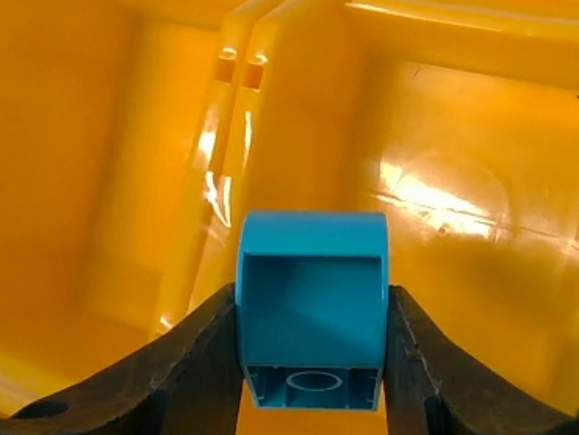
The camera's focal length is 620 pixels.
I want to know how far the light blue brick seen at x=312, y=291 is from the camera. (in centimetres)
~13.2 centimetres

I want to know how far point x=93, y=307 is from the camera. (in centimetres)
~30.3 centimetres

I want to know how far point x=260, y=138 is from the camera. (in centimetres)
~19.0 centimetres

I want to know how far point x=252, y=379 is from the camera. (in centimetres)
~13.8 centimetres

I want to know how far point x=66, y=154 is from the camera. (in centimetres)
~28.2 centimetres

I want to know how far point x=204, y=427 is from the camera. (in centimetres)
~10.0 centimetres

